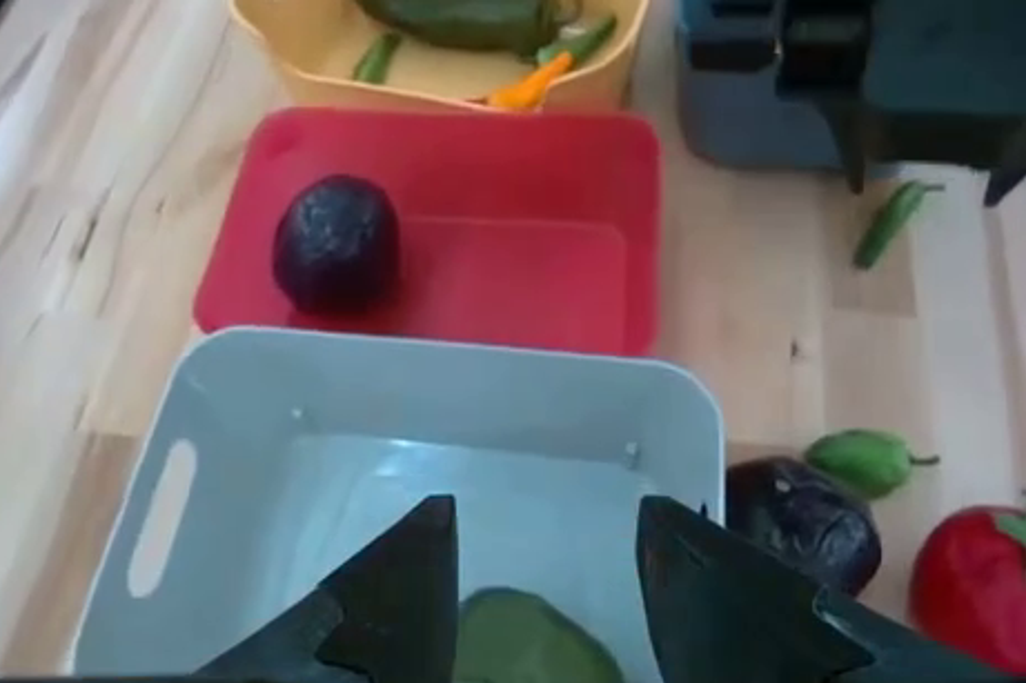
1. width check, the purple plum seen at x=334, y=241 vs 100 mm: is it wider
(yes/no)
No.
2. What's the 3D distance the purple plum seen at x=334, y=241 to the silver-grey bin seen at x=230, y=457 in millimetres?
Roughly 103 mm.
